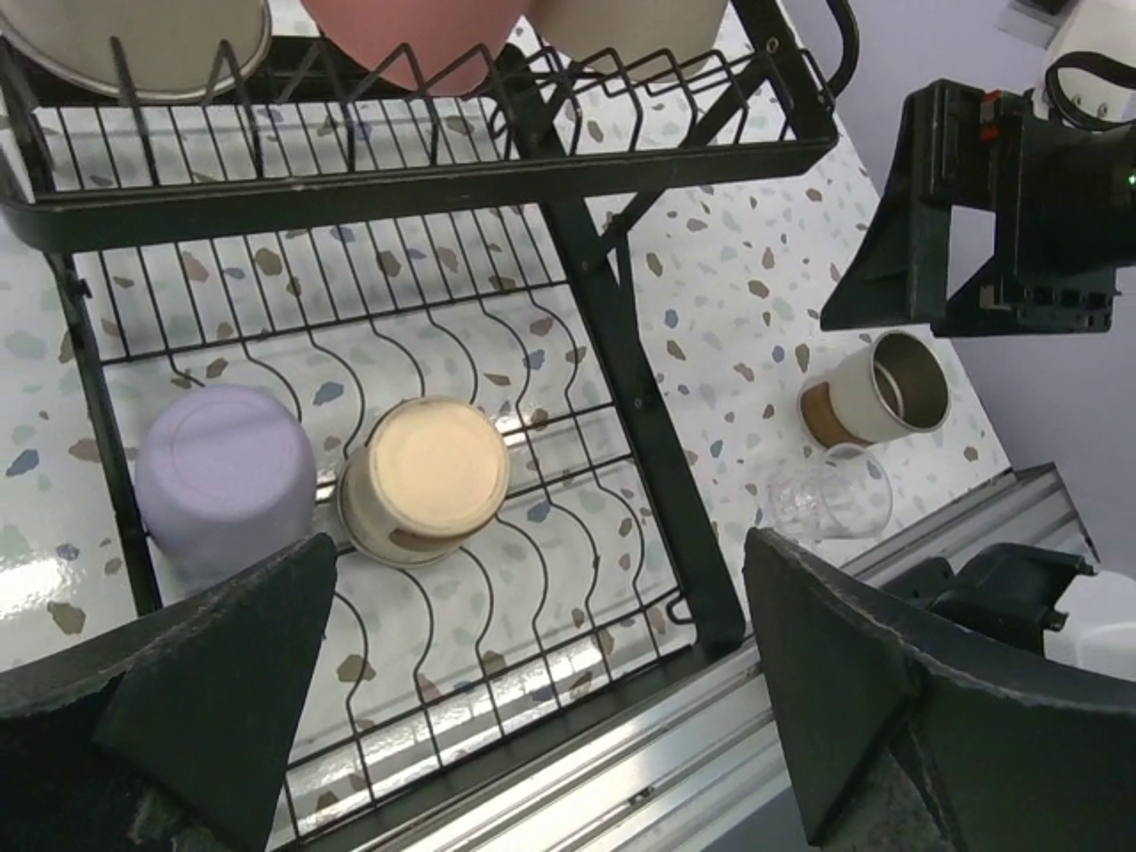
### If a sensor reports each object's distance from the lens in meters, which reading would be higher, the pink cup seen at (x=368, y=31) or the tan cup seen at (x=893, y=380)?
a: the pink cup
b: the tan cup
b

### After rotating the picture half a turn, is the tan cup seen at (x=893, y=380) on the left or right of the pink cup seen at (x=368, y=31)?
a: right
b: left
b

### Looking through the camera, which side of the tan cup seen at (x=893, y=380) does the pink cup seen at (x=368, y=31) sit on, right or left?
a: left
b: right
a

### Suppose a laser rangefinder on the camera measures both. Which reflection returns sooner, the tan cup seen at (x=893, y=380) or the pink cup seen at (x=368, y=31)?
a: the tan cup
b: the pink cup
b

